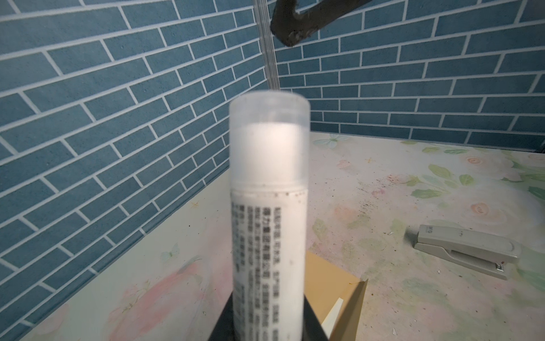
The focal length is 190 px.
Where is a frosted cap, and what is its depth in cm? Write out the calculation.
Position in the image: (269, 116)
Edges: (230, 140), (308, 140)
Apparent size = 308 - 230 = 78 px
Physical size ≈ 2.4 cm
Depth = focal length · physical size / apparent size = 190 · 2.4 / 78 = 5.8 cm
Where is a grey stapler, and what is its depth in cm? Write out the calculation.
Position in the image: (481, 251)
Edges: (462, 265), (473, 231)
Apparent size = √((473 - 462)² + (265 - 231)²) = 36 px
Physical size ≈ 5.0 cm
Depth = focal length · physical size / apparent size = 190 · 5.0 / 36 = 26.4 cm
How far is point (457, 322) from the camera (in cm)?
23.9
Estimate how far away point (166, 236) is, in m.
0.474
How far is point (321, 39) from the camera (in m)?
0.585
